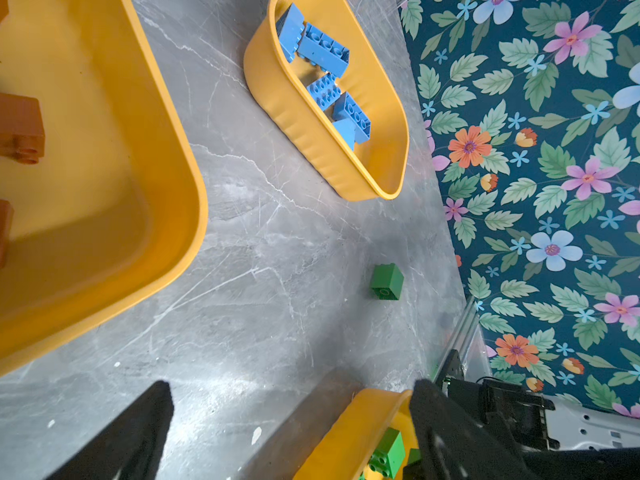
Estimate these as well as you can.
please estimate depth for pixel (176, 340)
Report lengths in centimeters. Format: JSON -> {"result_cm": 19.7}
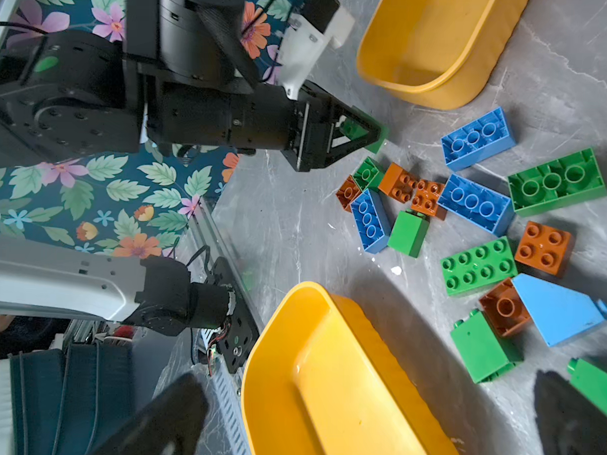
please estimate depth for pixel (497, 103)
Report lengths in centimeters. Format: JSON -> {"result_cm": 29.7}
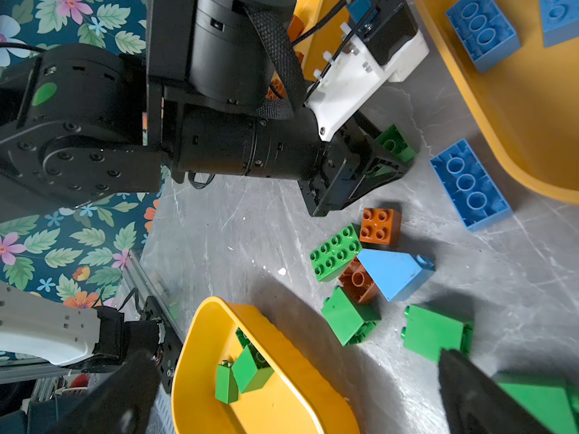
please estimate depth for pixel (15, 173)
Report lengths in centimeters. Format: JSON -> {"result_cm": 14.8}
